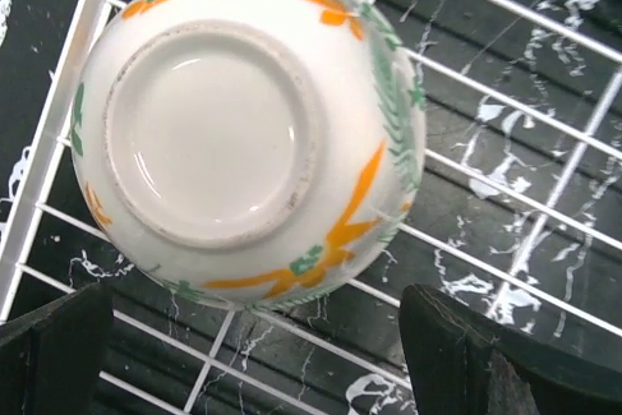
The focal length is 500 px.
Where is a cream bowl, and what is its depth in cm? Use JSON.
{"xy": [247, 129], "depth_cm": 12.3}
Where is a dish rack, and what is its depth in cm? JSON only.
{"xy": [493, 279], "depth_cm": 22.0}
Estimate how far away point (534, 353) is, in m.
0.091
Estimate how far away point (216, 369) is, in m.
0.239
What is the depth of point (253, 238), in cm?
12.5
